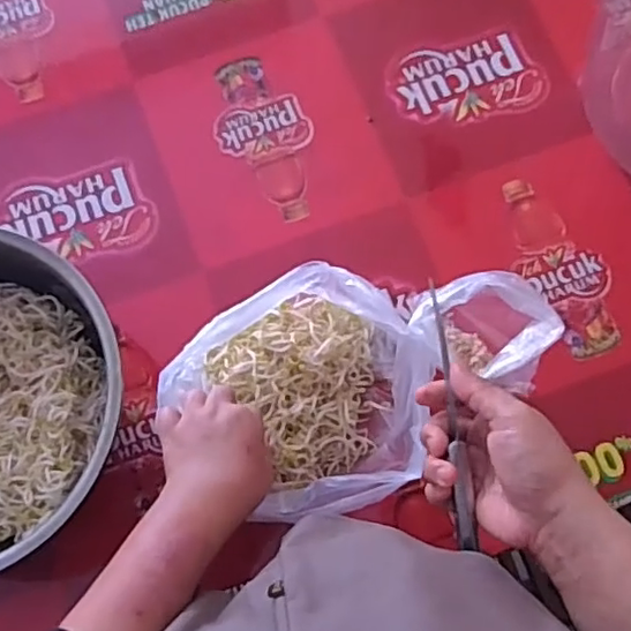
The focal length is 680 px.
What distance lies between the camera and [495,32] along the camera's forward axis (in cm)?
78.1

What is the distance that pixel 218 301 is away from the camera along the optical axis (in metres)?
0.68

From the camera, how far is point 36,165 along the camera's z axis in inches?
29.13

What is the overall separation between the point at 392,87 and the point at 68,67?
35.2cm

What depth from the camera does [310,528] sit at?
0.45 meters

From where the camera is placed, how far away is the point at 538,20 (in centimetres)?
78.1

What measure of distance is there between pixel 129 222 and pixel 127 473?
25.8cm

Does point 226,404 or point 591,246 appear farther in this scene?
point 591,246

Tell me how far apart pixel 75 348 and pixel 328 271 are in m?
0.25

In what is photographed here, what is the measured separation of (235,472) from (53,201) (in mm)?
404

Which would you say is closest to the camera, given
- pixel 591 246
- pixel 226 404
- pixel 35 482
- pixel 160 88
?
pixel 226 404

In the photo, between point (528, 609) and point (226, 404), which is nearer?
point (528, 609)

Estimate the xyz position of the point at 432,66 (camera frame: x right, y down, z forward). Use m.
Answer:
(0.124, -0.262, 0.769)

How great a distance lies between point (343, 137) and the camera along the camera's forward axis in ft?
2.42

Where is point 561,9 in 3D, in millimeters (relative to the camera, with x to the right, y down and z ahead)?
(263, -323, 781)

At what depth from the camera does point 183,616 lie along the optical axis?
400 millimetres

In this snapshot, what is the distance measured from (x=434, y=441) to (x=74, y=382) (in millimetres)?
346

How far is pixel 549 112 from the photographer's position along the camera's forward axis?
2.445ft

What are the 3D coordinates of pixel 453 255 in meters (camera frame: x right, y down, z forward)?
(0.137, -0.056, 0.689)

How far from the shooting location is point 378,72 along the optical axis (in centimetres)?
76.5

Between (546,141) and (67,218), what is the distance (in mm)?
502

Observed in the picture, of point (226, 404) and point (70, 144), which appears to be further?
point (70, 144)

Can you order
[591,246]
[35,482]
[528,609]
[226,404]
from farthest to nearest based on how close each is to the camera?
[591,246]
[35,482]
[226,404]
[528,609]
